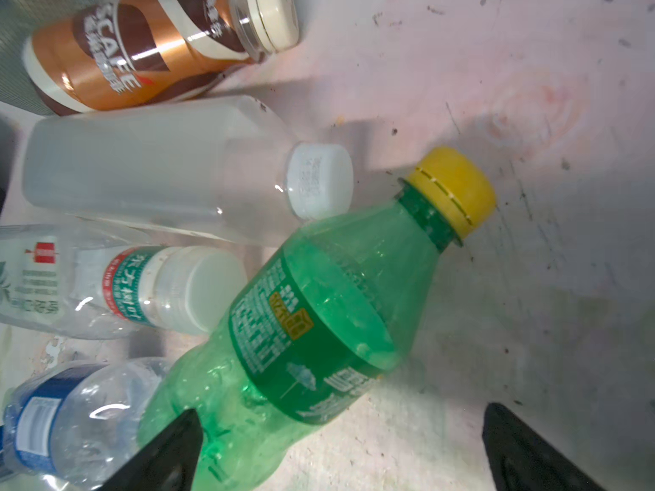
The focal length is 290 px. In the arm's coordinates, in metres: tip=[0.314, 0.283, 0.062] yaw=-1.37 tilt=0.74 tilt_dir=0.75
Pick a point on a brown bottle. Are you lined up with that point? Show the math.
Brown bottle: pixel (141, 49)
Spot straight below the gripper: (340, 418)
Error right in the picture: about -0.116 m
Error up in the picture: about 0.166 m
Picture right, in the arm's axes = (cos(yaw), sin(yaw)) = (cos(-1.37), sin(-1.37)) = (0.199, -0.980)
Picture up, in the arm's axes = (-sin(yaw), cos(yaw)) = (0.980, 0.199)
Move = error right * picture right + error up * picture up = -0.116 * (0.199, -0.980) + 0.166 * (0.980, 0.199) = (0.140, 0.147) m
Goal = tip + move = (0.314, 0.283) + (0.140, 0.147) = (0.454, 0.430) m
Length of the move = sqrt(0.140^2 + 0.147^2) = 0.203 m
Lined up (within 0.02 m)? 0.203 >= 0.02, so no
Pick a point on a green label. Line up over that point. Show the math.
Green label: pixel (308, 373)
Spot straight below the gripper: (340, 418)
Error right in the picture: about -0.004 m
Error up in the picture: about 0.015 m
Picture right, in the arm's axes = (cos(yaw), sin(yaw)) = (cos(-1.37), sin(-1.37)) = (0.199, -0.980)
Picture up, in the arm's axes = (-sin(yaw), cos(yaw)) = (0.980, 0.199)
Move = error right * picture right + error up * picture up = -0.004 * (0.199, -0.980) + 0.015 * (0.980, 0.199) = (0.014, 0.007) m
Goal = tip + move = (0.314, 0.283) + (0.014, 0.007) = (0.328, 0.290) m
Length of the move = sqrt(0.014^2 + 0.007^2) = 0.016 m
Lined up already (within 0.02 m)? 0.016 < 0.02, so yes
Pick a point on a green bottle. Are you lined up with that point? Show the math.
Green bottle: pixel (316, 329)
Spot straight below the gripper: (340, 418)
Error right in the picture: about 0.000 m
Error up in the picture: about 0.029 m
Picture right, in the arm's axes = (cos(yaw), sin(yaw)) = (cos(-1.37), sin(-1.37)) = (0.199, -0.980)
Picture up, in the arm's axes = (-sin(yaw), cos(yaw)) = (0.980, 0.199)
Move = error right * picture right + error up * picture up = 0.000 * (0.199, -0.980) + 0.029 * (0.980, 0.199) = (0.028, 0.006) m
Goal = tip + move = (0.314, 0.283) + (0.028, 0.006) = (0.342, 0.289) m
Length of the move = sqrt(0.028^2 + 0.006^2) = 0.029 m
Lined up (within 0.02 m)? 0.029 >= 0.02, so no
